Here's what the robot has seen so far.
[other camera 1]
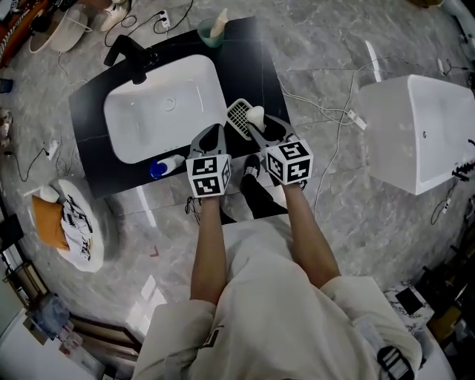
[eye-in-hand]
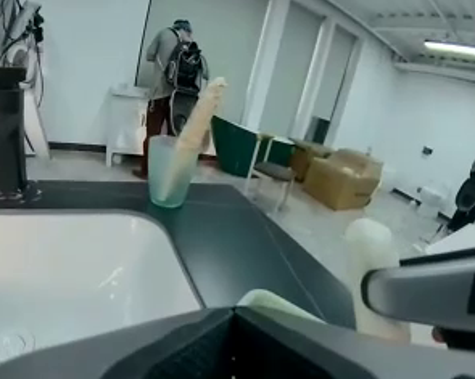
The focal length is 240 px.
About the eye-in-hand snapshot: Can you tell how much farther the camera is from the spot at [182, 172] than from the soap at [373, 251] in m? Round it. 0.2 m.
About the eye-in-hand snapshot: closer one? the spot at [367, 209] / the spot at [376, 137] The spot at [367, 209].
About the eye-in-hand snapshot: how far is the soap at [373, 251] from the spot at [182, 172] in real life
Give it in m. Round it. 0.3 m.
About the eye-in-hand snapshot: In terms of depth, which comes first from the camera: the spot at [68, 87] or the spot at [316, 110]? The spot at [68, 87].
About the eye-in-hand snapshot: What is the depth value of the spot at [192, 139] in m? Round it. 0.3 m.
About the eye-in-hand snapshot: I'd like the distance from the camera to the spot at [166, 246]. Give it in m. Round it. 0.3 m.
